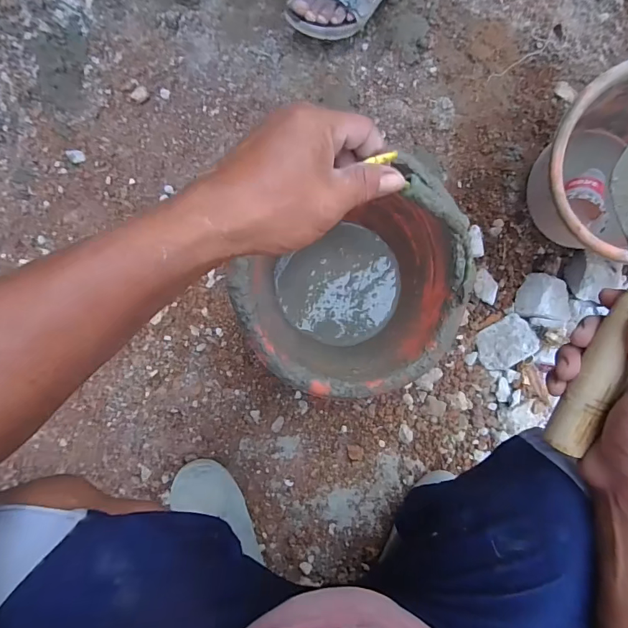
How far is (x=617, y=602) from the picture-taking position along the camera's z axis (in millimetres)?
253

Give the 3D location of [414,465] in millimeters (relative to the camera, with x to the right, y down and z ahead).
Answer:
(176, 263, 666)

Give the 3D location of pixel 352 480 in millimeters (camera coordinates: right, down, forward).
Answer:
(70, 280, 657)

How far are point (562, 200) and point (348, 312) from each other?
1.081ft

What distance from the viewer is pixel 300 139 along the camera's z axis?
0.243 metres

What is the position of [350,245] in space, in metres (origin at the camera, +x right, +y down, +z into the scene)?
(0.063, -0.104, 0.643)

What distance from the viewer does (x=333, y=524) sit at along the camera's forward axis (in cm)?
65.3

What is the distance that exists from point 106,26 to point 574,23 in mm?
826

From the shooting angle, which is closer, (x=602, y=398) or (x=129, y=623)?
(x=602, y=398)

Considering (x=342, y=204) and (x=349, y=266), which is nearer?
(x=342, y=204)

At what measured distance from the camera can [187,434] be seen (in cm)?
65.6

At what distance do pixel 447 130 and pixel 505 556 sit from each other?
62.8cm

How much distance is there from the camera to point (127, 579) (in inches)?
11.52

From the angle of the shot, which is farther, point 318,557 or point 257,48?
point 257,48

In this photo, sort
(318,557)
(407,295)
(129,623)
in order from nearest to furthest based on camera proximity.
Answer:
(129,623) → (407,295) → (318,557)

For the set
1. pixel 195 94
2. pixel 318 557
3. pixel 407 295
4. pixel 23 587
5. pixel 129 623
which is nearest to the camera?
pixel 23 587

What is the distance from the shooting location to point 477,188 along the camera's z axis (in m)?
0.673

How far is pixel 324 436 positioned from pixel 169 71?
65.3cm

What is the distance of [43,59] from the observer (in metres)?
0.766

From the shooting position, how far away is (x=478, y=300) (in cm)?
66.8

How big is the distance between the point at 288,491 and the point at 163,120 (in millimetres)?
639

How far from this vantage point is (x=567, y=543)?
28.3 centimetres

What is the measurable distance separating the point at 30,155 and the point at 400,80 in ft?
2.042
